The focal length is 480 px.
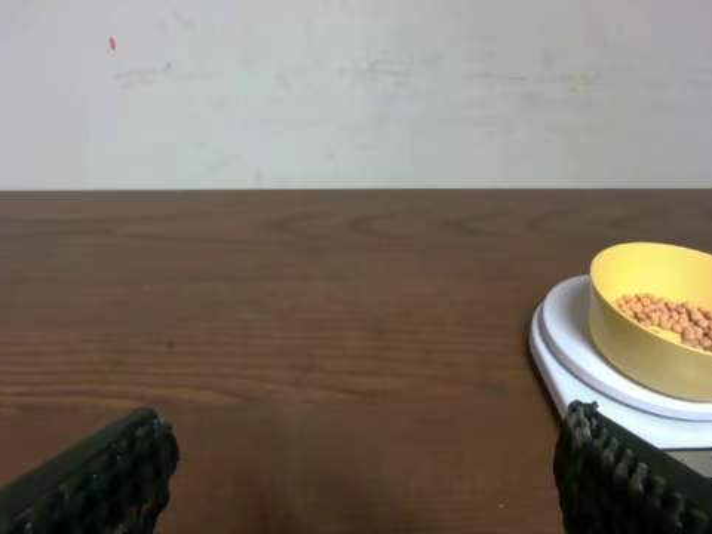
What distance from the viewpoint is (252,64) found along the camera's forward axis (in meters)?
0.532

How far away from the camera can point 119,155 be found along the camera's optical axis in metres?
0.570

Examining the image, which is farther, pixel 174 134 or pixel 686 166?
pixel 686 166

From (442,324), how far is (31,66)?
503 mm

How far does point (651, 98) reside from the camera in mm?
587

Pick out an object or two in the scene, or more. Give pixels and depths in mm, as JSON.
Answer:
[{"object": "pale yellow bowl", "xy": [678, 373], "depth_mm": 259}]

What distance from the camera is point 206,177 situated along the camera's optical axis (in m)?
0.592

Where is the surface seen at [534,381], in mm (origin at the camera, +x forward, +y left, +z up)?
(332, -125, -80)

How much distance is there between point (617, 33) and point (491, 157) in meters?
0.196

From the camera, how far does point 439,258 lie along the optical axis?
472 mm

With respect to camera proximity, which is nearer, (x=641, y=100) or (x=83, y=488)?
(x=83, y=488)

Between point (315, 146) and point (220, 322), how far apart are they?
28.3cm

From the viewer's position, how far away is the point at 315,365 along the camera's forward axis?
342 millimetres

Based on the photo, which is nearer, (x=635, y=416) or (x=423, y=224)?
(x=635, y=416)

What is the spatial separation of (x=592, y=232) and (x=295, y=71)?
0.378 m

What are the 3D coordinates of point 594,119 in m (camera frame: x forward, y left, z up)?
(0.594, -0.299, 0.185)

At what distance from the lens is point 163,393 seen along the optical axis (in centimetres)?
31.6

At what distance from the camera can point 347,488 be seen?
0.858ft
